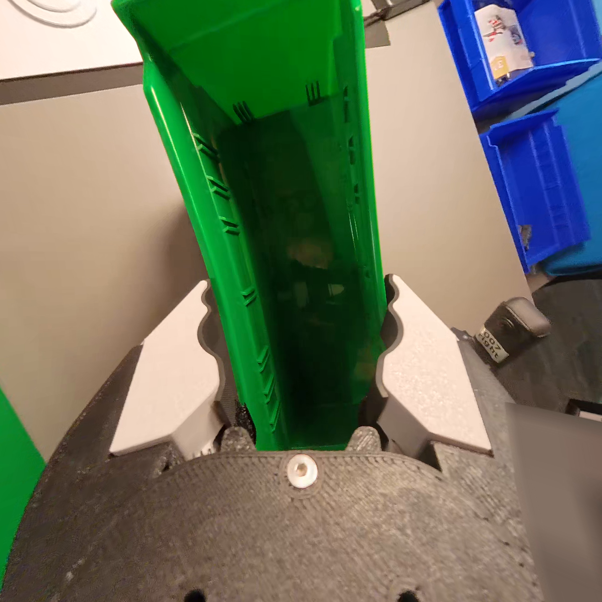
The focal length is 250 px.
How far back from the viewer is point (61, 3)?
0.27 m

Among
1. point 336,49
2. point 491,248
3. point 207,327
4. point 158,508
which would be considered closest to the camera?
point 158,508

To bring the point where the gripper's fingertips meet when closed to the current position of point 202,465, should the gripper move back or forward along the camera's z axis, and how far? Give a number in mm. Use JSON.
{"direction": "back", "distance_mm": 101}

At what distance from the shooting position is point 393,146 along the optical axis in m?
0.41

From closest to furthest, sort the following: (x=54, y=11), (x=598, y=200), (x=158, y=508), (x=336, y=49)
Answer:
(x=158, y=508), (x=336, y=49), (x=54, y=11), (x=598, y=200)

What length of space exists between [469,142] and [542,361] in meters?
2.02

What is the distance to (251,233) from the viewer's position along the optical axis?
0.19 metres

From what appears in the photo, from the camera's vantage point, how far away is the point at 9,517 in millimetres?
220

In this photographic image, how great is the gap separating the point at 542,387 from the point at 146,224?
2.45 m

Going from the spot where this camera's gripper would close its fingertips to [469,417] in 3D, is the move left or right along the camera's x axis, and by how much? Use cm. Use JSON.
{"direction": "right", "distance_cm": 4.2}

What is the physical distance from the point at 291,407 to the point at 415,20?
2.076 feet

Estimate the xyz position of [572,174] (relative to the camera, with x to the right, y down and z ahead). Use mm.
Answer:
(570, -265, 530)

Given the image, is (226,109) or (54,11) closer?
(226,109)

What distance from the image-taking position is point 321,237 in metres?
0.21

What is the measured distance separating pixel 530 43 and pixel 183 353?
974 millimetres

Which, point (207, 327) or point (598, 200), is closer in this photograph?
point (207, 327)

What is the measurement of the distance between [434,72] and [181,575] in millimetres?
637

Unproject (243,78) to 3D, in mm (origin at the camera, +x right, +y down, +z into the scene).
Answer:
(-36, -140, 159)

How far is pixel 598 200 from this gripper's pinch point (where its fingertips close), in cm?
75.8

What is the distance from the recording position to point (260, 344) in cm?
17.5

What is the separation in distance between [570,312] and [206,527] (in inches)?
107.26

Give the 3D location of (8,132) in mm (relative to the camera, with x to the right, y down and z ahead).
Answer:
(-299, -172, 259)

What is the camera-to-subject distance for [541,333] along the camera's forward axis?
229 mm

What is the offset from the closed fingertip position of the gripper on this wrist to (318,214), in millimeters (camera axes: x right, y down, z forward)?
(14, -53, 51)

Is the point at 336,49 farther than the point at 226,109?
No

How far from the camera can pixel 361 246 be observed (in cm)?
15.9

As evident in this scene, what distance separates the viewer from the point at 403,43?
0.42m
